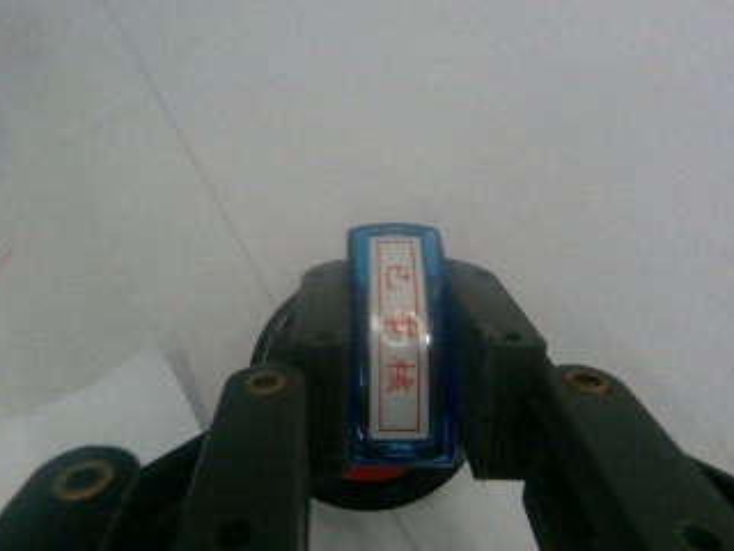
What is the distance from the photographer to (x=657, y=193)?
0.570 ft

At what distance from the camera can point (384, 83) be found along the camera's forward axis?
20.2 cm

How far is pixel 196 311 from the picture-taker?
169 mm

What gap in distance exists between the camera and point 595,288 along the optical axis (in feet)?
0.53

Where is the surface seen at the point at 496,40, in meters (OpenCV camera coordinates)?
(0.053, -0.097, 0.206)

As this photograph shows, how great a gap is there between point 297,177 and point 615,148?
117mm

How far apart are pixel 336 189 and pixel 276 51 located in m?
0.08

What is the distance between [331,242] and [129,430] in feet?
0.29

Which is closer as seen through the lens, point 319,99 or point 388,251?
point 388,251

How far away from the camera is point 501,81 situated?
198mm

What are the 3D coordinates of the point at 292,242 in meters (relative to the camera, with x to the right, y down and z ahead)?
(-0.027, -0.012, 0.177)

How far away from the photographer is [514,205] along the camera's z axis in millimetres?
176

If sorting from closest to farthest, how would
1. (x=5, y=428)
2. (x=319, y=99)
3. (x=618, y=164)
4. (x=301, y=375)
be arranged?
(x=301, y=375), (x=5, y=428), (x=618, y=164), (x=319, y=99)

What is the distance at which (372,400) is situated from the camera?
83 millimetres

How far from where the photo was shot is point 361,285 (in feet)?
0.29

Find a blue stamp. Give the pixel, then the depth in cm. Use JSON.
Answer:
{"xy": [397, 345], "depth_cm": 8.4}

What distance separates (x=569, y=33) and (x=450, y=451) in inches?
7.47

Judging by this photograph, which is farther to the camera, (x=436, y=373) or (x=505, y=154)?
(x=505, y=154)
